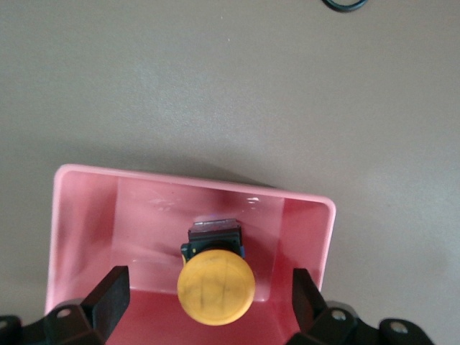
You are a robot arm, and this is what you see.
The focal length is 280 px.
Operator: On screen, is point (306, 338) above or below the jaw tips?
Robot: below
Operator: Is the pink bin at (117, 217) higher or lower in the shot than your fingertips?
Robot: higher
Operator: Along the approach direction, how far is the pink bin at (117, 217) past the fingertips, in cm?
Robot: 4.7
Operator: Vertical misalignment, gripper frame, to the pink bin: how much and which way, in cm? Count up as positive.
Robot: +2.2
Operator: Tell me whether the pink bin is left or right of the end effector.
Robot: left
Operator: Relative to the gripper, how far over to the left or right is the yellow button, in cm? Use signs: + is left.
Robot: -0.3
